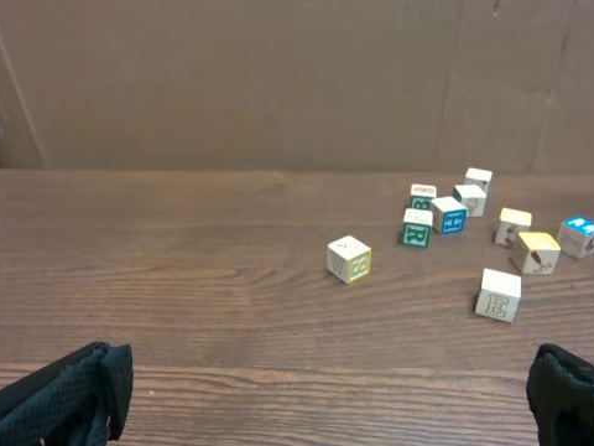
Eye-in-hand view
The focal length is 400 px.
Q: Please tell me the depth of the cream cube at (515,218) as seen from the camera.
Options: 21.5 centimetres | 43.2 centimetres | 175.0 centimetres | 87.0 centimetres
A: 43.2 centimetres
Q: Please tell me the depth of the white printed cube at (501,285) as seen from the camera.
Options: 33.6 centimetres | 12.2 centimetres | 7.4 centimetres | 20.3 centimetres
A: 33.6 centimetres
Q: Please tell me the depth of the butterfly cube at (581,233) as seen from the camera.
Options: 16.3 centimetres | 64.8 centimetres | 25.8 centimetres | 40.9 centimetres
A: 40.9 centimetres
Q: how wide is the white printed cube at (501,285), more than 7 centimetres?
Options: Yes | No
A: No
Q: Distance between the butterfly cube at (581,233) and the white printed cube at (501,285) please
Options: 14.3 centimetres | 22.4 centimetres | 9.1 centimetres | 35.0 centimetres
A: 14.3 centimetres
